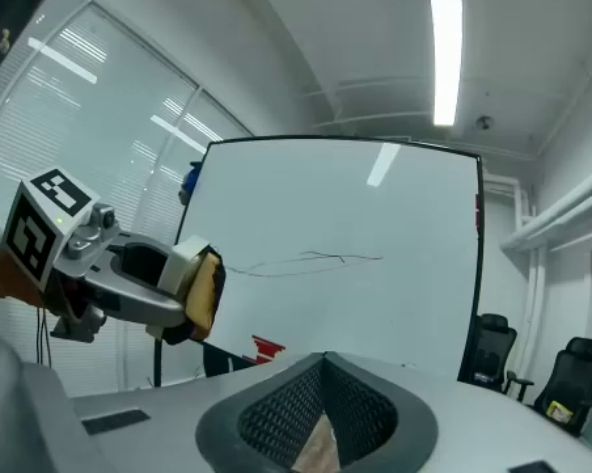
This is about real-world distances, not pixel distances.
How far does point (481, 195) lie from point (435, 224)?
221 millimetres

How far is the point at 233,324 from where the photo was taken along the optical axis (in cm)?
71.1

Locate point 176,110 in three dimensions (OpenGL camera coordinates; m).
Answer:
(-0.863, 0.877, -1.210)

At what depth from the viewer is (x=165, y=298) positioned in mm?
165

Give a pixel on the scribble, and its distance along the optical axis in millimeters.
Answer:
[307,262], 671 millimeters

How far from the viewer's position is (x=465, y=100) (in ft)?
4.84

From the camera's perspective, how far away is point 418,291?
0.52 m

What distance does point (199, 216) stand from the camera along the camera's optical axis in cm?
86.6

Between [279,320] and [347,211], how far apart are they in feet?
1.46

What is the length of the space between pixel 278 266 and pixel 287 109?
90.90 inches

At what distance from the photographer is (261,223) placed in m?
0.76

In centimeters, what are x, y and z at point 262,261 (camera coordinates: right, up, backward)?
(-12.4, -9.0, -72.8)

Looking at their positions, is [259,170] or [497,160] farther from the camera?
[497,160]

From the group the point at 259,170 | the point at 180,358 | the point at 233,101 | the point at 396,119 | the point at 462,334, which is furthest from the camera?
the point at 396,119

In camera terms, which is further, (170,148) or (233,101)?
(233,101)

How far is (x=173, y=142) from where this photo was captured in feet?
4.12

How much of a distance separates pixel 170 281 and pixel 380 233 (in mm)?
588

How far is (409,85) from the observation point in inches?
67.86
